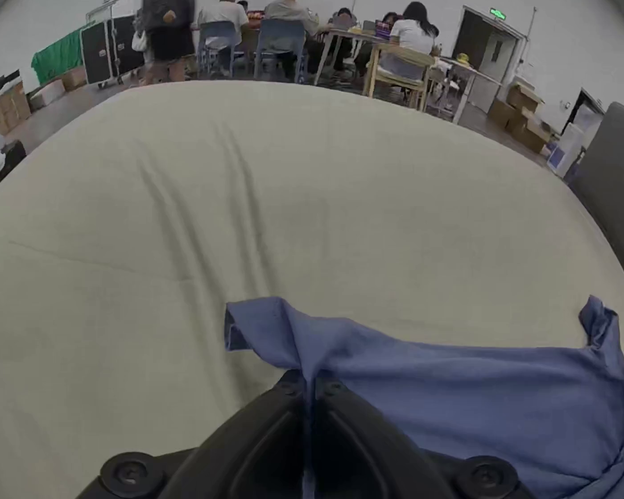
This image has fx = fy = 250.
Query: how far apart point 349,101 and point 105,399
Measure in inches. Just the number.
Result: 31.6
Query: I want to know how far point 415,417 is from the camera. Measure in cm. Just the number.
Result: 13.5
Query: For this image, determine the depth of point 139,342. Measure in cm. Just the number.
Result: 16.8
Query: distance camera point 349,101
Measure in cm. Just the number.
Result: 65.4
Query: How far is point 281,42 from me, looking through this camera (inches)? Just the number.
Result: 77.9
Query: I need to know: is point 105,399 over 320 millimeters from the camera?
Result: No.
